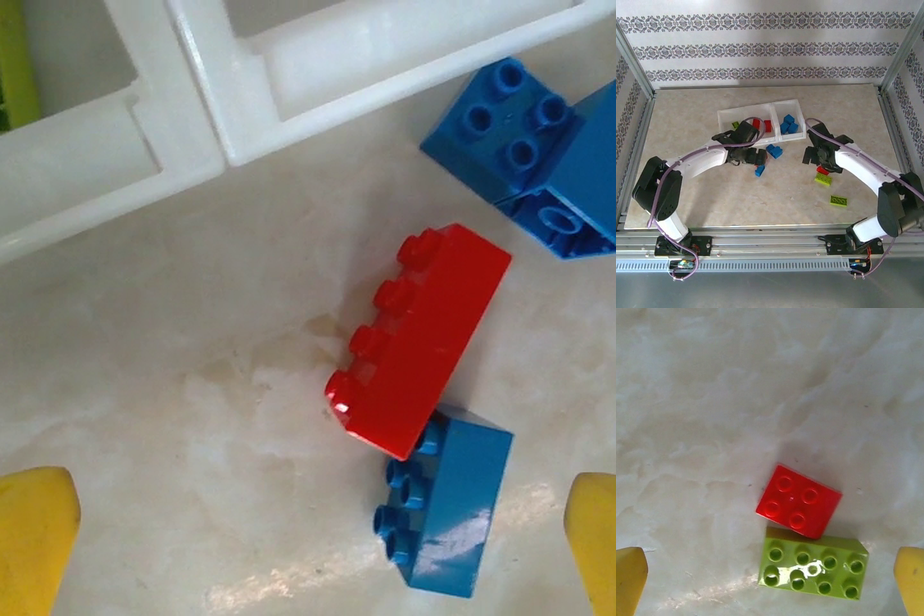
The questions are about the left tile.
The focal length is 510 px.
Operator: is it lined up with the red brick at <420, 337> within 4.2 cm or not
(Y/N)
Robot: Y
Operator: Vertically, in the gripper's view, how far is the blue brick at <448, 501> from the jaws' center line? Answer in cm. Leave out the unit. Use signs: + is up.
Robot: -3.5
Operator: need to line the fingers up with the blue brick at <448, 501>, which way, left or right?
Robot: right
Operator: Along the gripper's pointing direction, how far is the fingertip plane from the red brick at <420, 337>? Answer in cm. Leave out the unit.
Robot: 5.0
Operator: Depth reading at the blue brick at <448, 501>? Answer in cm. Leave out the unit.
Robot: 13.8
